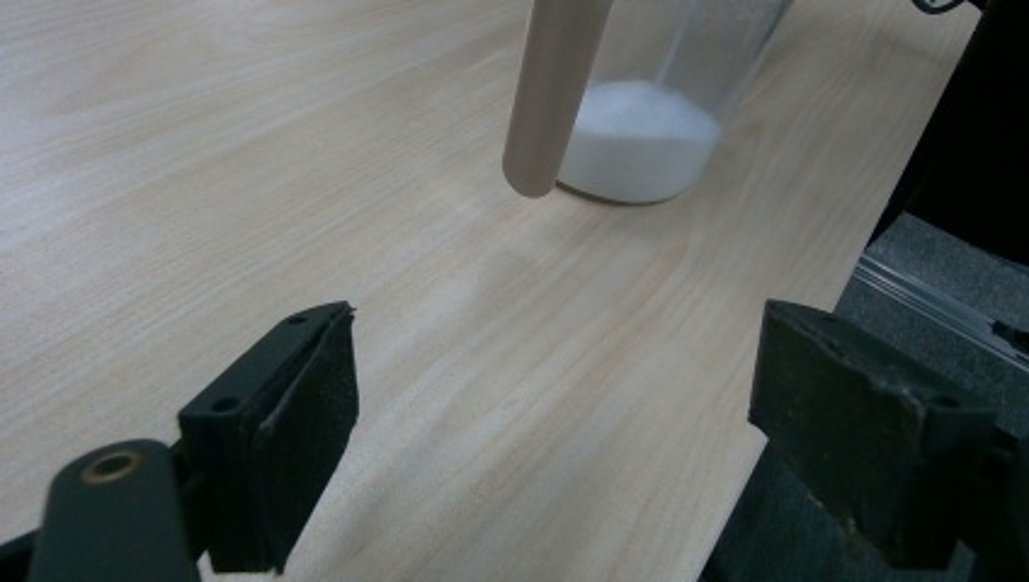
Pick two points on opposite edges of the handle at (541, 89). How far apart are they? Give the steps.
True span ≈ 1.6 cm
Edge pixels: (519, 82), (579, 101)
Apparent span = √((579 − 519)² + (101 − 82)²) = 63 px
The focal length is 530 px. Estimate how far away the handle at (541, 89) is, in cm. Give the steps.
Depth = focal length × true span / apparent span = 530 × 1.6 / 63 = 13.5 cm
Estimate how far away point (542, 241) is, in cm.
17.7
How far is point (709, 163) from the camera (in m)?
0.22
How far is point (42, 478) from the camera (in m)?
0.11
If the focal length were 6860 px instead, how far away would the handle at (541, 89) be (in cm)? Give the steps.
Depth = focal length × true span / apparent span = 6860 × 1.6 / 63 = 174.2 cm
